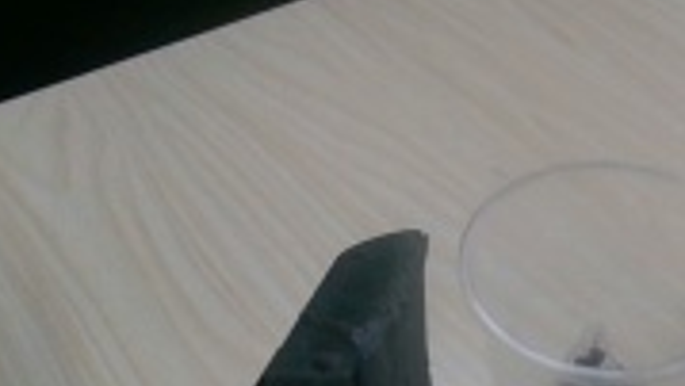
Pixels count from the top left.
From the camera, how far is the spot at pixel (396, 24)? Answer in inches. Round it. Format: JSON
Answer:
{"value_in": 18}
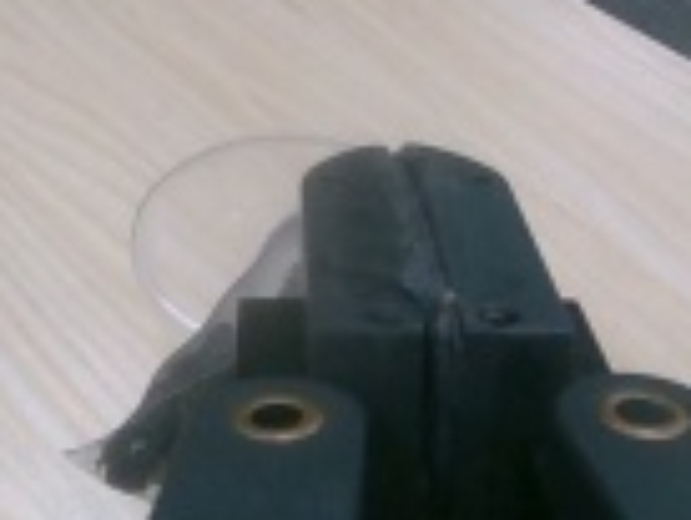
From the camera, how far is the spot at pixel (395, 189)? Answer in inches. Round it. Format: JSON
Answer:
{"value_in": 5}
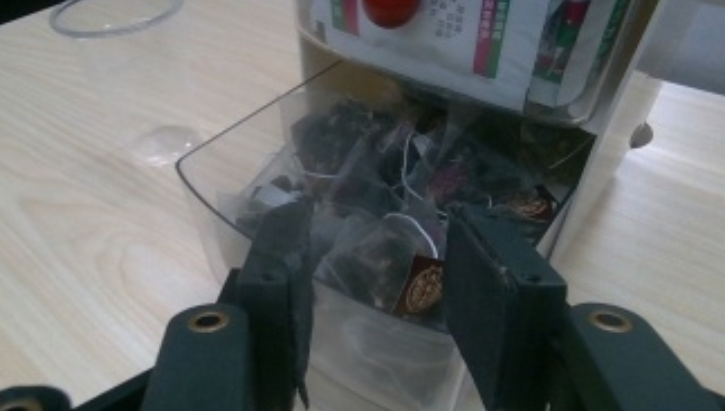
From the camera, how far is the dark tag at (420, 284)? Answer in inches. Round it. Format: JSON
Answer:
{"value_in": 6}
